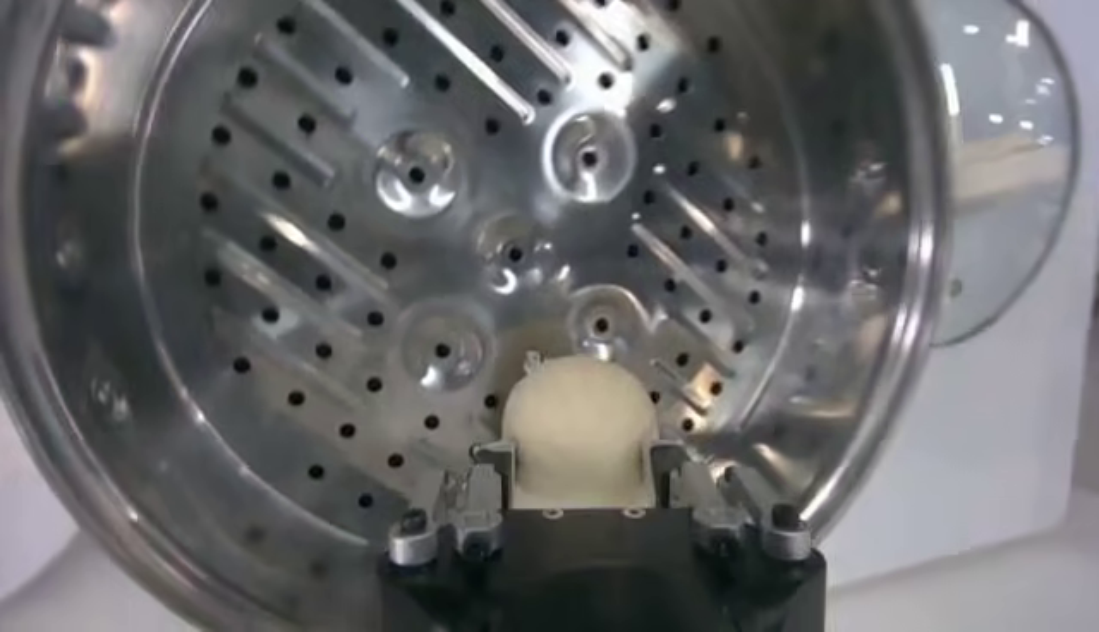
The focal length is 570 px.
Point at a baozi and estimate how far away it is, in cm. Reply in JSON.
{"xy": [579, 430], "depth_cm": 22.8}
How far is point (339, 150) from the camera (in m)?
0.212
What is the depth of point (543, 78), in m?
0.225
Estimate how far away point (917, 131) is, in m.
0.198
